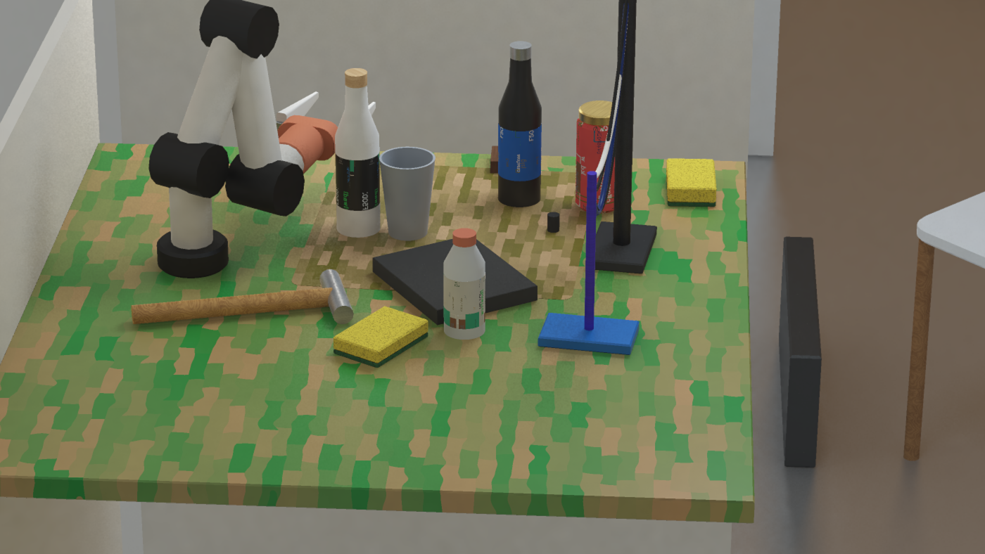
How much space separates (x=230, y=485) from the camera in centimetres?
363.7

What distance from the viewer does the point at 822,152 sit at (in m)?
6.772

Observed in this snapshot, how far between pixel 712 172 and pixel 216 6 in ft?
2.477

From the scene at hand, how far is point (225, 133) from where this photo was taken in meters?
4.780

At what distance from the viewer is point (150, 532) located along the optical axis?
5101 millimetres

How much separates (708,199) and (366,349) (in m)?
0.664

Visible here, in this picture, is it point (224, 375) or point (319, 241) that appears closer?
point (224, 375)

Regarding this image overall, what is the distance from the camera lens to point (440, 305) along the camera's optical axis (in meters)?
4.010

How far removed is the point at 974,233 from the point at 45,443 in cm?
211.3

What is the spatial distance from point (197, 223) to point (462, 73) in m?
0.730

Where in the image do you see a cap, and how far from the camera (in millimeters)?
[553,222], 4255 millimeters

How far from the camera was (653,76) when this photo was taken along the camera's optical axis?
469.4cm

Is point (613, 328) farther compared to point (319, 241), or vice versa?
point (319, 241)

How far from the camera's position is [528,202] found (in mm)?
4337

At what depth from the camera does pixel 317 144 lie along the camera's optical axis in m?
4.238

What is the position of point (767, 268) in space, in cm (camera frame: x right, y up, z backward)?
(55.3, 1.6, -624.8)

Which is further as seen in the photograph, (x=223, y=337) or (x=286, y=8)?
(x=286, y=8)

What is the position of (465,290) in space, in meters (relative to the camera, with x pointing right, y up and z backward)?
(-0.034, -0.016, -3.941)
